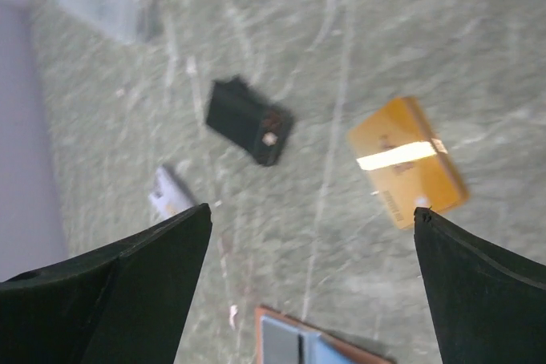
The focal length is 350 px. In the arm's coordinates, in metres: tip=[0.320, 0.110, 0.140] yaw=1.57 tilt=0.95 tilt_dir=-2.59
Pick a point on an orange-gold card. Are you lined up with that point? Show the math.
Orange-gold card: at (405, 162)
Going straight down, the gripper lands at: (419, 180)
Offset right in the picture ≈ -0.011 m
Offset up in the picture ≈ 0.013 m
Picture right, in the arm's axes = (cos(yaw), sin(yaw)) = (cos(1.57), sin(1.57)) = (0.001, 1.000)
Picture up, in the arm's axes = (-sin(yaw), cos(yaw)) = (-1.000, 0.001)
Move = offset right * picture right + offset up * picture up = -0.011 * (0.001, 1.000) + 0.013 * (-1.000, 0.001) = (-0.013, -0.011) m
Goal = tip + move = (0.320, 0.110) + (-0.013, -0.011) = (0.307, 0.099) m
Distance to move = sqrt((-0.013)^2 + (-0.011)^2) = 0.017 m
Lined up (within 0.02 m)? 0.017 < 0.02, so yes
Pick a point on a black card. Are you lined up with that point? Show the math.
Black card: at (249, 121)
Going straight down, the gripper lands at: (419, 180)
Offset right in the picture ≈ -0.173 m
Offset up in the picture ≈ 0.045 m
Picture right, in the arm's axes = (cos(yaw), sin(yaw)) = (cos(1.57), sin(1.57)) = (0.001, 1.000)
Picture up, in the arm's axes = (-sin(yaw), cos(yaw)) = (-1.000, 0.001)
Move = offset right * picture right + offset up * picture up = -0.173 * (0.001, 1.000) + 0.045 * (-1.000, 0.001) = (-0.045, -0.173) m
Goal = tip + move = (0.320, 0.110) + (-0.045, -0.173) = (0.275, -0.063) m
Distance to move = sqrt((-0.045)^2 + (-0.173)^2) = 0.179 m
Lined up (within 0.02 m)? 0.179 >= 0.02, so no
